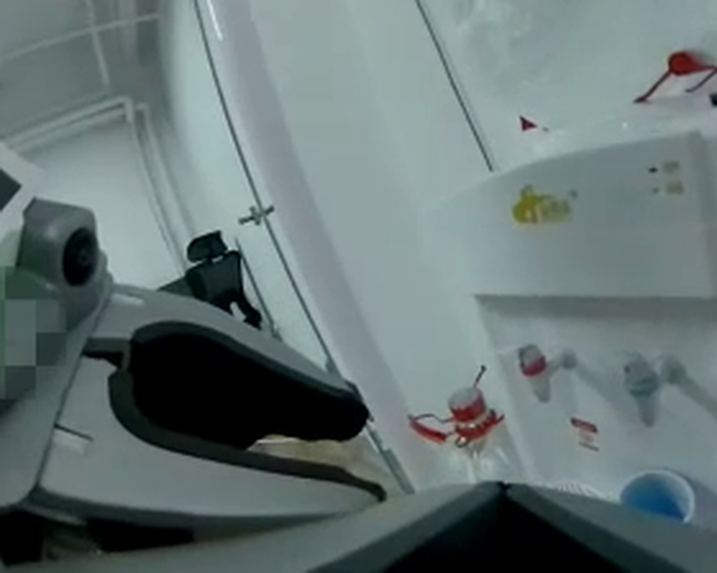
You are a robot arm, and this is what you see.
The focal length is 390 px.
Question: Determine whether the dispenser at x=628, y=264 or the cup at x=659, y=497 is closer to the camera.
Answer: The dispenser is nearer.

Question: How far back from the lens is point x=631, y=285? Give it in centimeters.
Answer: It's 20.6 cm away.

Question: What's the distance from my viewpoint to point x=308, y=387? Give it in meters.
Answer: Somewhere near 0.147 m.

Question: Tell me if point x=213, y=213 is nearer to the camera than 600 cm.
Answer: Yes

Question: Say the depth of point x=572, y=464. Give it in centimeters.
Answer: It's 38.9 cm away.

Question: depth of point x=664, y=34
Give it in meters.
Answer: Estimated at 0.191 m.

